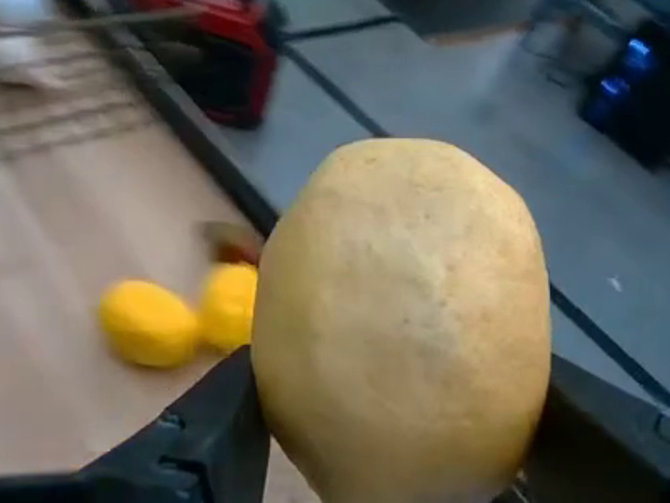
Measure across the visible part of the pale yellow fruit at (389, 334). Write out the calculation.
True size ≈ 4.9 cm
Edge pixels: (256, 378), (548, 283)
Apparent size = √((548 - 256)² + (378 - 283)²) = 307 px
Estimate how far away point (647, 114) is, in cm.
244.2
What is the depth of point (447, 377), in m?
0.07
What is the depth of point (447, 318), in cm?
7.6
